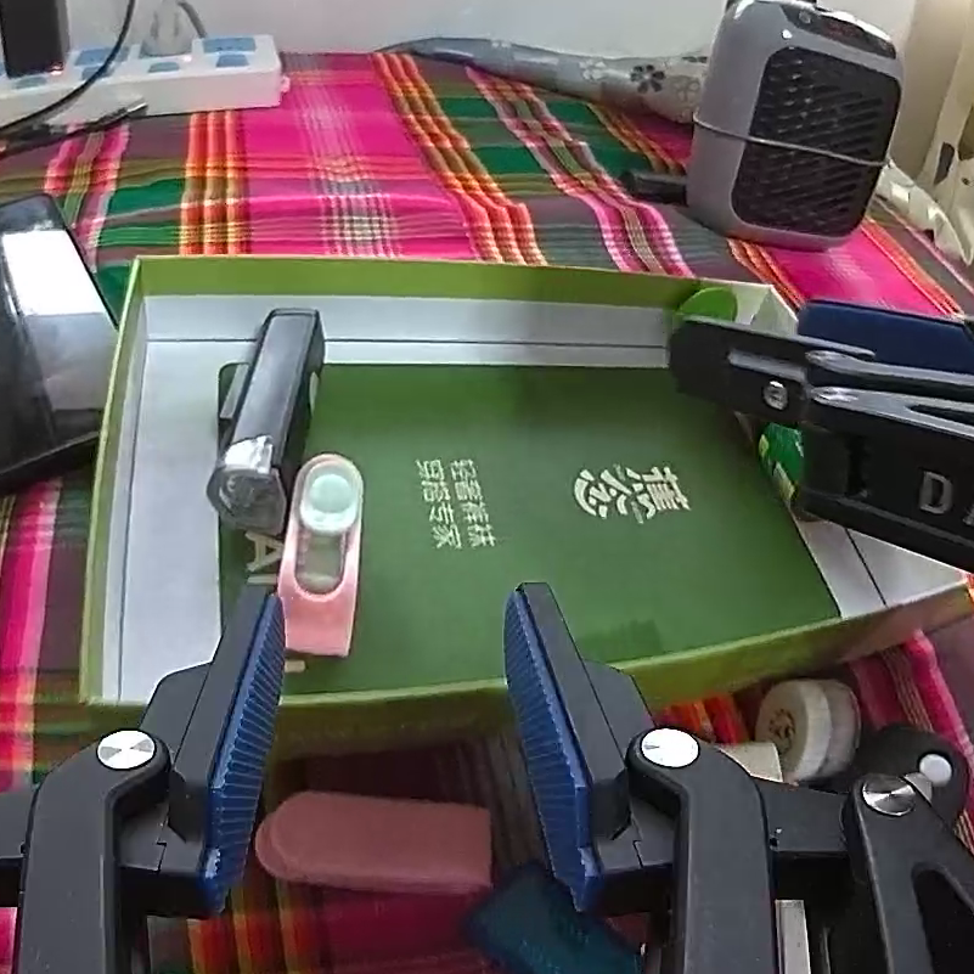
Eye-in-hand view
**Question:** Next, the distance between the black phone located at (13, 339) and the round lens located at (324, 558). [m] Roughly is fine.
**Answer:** around 0.15 metres

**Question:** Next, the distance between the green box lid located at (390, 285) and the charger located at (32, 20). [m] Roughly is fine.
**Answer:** around 0.30 metres

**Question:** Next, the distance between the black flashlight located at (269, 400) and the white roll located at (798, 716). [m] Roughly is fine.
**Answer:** around 0.16 metres

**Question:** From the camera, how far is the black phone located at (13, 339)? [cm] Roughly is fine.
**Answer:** around 24 centimetres

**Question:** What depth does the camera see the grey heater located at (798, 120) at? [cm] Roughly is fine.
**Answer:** around 30 centimetres

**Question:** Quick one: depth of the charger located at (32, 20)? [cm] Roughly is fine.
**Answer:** around 36 centimetres

